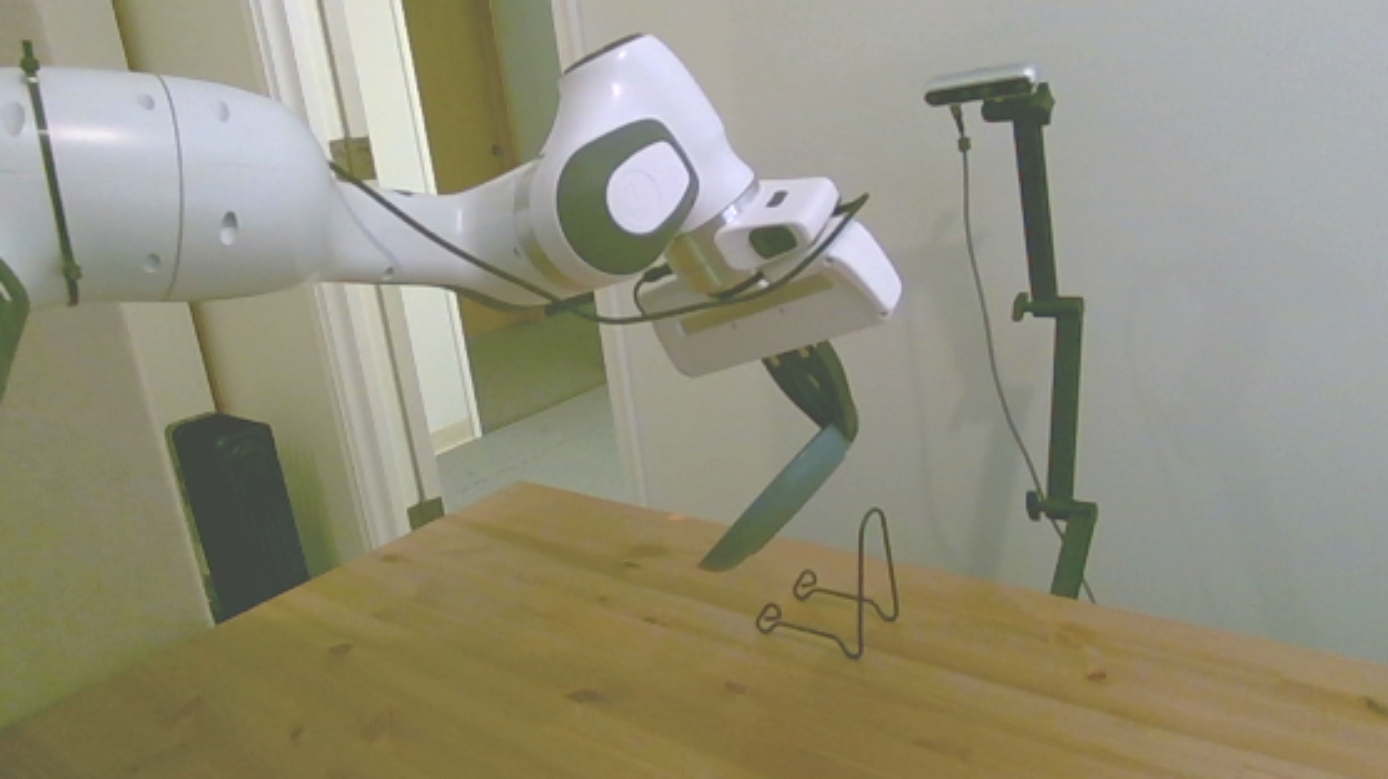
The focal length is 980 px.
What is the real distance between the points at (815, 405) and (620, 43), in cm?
31.1
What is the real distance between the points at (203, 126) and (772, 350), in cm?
43.4
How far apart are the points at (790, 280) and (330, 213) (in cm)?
32.5
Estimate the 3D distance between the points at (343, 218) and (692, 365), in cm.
30.8
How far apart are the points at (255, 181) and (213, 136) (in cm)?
2.6
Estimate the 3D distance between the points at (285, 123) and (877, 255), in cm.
38.9
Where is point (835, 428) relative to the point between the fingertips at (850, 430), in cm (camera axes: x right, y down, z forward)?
-1.4, -0.3, -1.0
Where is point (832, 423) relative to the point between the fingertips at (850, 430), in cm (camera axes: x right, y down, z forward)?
-1.6, -0.7, -1.2
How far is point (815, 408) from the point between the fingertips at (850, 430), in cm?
3.8
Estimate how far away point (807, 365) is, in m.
0.748
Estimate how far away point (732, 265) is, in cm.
68.2
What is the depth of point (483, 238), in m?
0.662
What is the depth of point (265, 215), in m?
0.465
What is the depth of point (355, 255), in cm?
60.4
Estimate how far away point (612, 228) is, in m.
0.595
